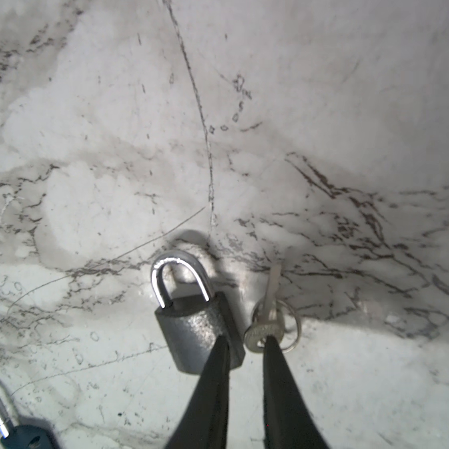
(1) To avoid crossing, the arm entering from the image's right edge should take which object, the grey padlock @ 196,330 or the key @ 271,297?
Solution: the key
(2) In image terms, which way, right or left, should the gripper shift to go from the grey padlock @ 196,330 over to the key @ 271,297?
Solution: right
